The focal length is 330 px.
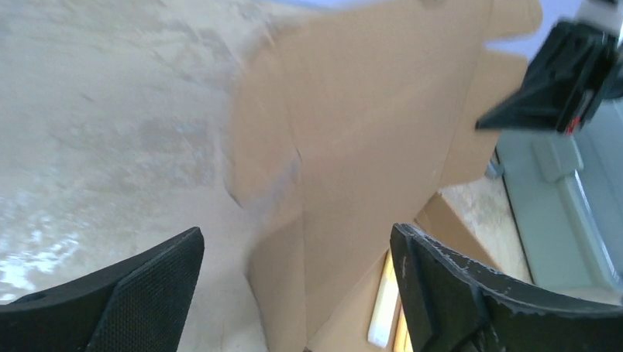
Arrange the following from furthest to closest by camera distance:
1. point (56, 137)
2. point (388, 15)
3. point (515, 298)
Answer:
point (56, 137)
point (388, 15)
point (515, 298)

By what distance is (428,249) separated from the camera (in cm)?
11.8

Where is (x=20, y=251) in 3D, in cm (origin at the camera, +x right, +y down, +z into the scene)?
(-22.3, 5.8, 25.8)

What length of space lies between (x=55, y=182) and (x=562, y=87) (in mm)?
477

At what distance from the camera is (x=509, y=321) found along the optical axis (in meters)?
0.068

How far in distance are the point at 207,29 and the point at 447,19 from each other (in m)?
0.316

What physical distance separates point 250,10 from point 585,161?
561 millimetres

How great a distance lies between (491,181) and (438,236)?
0.214 meters

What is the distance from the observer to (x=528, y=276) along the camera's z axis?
0.533m

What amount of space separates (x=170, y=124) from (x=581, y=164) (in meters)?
0.569

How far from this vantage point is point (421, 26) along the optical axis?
0.223m

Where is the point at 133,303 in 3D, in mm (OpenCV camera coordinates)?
(-50, 36, 94)

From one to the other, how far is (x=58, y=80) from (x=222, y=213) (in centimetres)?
20.3

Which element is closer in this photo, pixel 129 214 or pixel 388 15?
pixel 388 15

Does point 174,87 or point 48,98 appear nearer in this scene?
point 48,98

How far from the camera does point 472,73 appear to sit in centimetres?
31.1

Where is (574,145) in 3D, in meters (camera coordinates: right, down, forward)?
(0.404, -0.048, 0.495)

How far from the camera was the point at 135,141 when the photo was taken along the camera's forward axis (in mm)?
333

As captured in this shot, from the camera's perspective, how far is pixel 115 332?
86 millimetres

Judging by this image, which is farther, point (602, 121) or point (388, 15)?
point (602, 121)

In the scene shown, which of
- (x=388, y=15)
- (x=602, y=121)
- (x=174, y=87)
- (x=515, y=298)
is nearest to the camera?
(x=515, y=298)

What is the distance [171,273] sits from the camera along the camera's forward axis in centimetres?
11.8

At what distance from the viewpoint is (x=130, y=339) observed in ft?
0.304
